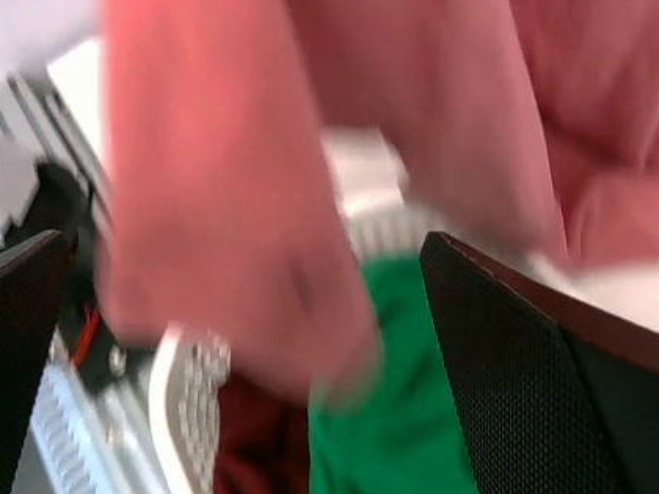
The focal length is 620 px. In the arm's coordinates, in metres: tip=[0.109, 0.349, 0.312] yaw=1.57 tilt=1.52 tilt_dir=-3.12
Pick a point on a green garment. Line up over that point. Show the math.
Green garment: pixel (391, 475)
Going straight down, the gripper lands at: (358, 413)
Offset right in the picture ≈ 0.013 m
Offset up in the picture ≈ -0.029 m
Picture right, in the arm's axes = (cos(yaw), sin(yaw)) = (cos(1.57), sin(1.57)) = (0.001, 1.000)
Picture up, in the arm's axes = (-sin(yaw), cos(yaw)) = (-1.000, 0.001)
Move = offset right × picture right + offset up × picture up = 0.013 × (0.001, 1.000) + (-0.029) × (-1.000, 0.001) = (0.029, 0.013) m
New position = tip + move = (0.109, 0.349) + (0.029, 0.013) = (0.138, 0.362) m
Distance to move = √(0.029² + 0.013²) = 0.032 m
Lined up already (within 0.02 m)? 0.032 ≥ 0.02, so no
